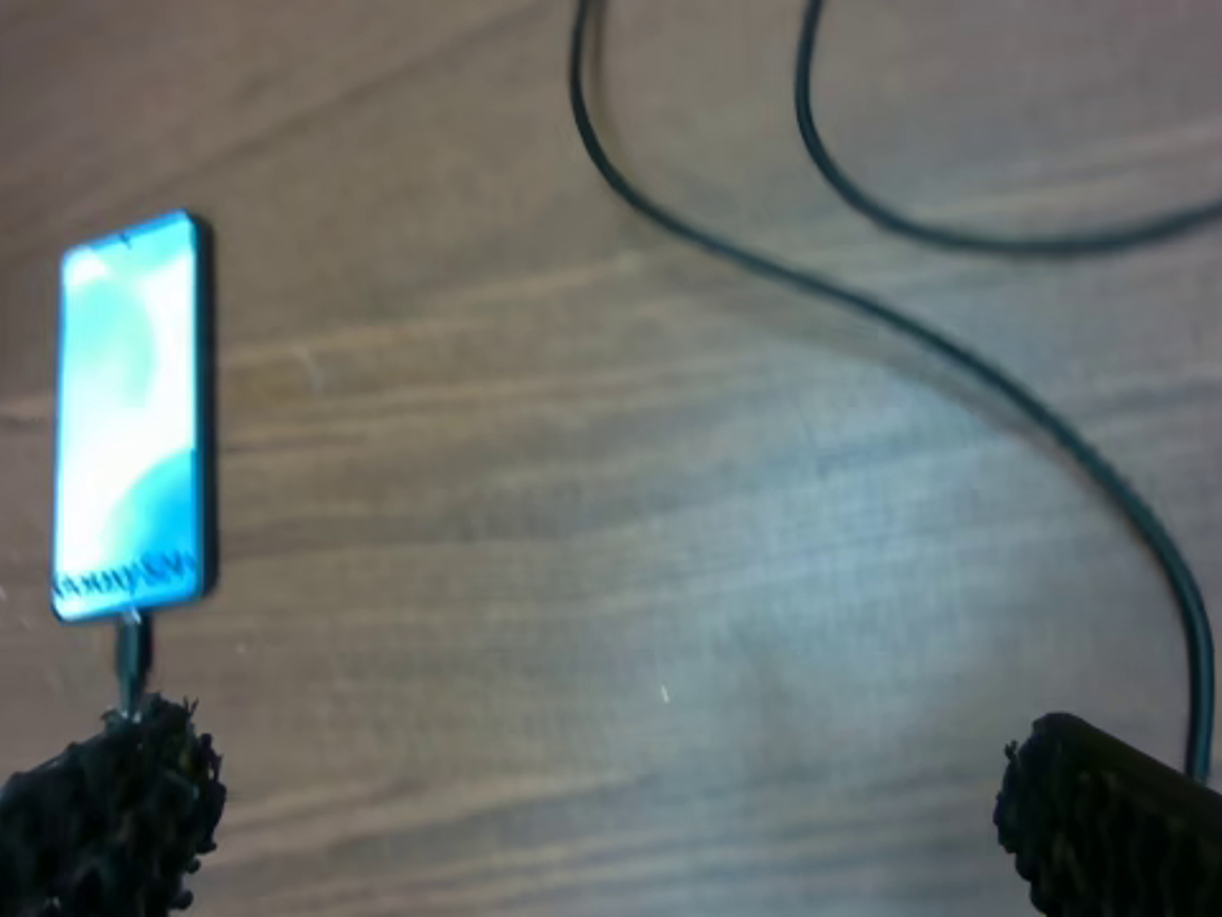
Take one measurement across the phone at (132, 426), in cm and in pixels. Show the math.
Actual span: about 15.8 cm
Endpoints: (132, 227), (132, 610)
Span in pixels = 610 - 227 = 383 px
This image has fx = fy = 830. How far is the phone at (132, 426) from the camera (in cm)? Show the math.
Depth = focal length * actual span / span in pixels = 830 * 15.8 / 383 = 34.2 cm
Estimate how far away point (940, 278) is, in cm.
24.2
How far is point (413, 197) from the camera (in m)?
0.31
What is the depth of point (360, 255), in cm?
31.2
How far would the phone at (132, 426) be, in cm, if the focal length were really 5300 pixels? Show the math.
Depth = focal length * actual span / span in pixels = 5300 * 15.8 / 383 = 218.6 cm
